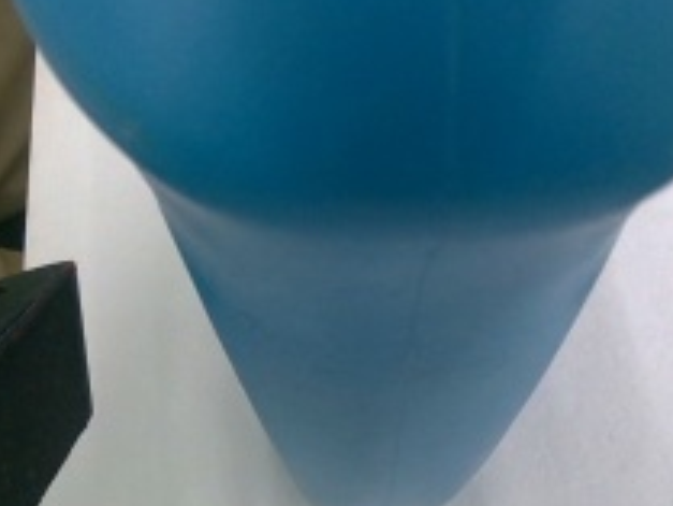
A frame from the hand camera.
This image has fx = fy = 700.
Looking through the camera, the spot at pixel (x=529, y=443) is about 17.7 cm away.
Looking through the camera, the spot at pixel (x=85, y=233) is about 20.7 cm away.
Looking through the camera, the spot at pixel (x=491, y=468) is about 17.5 cm away.
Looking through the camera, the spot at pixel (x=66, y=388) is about 8.9 cm away.
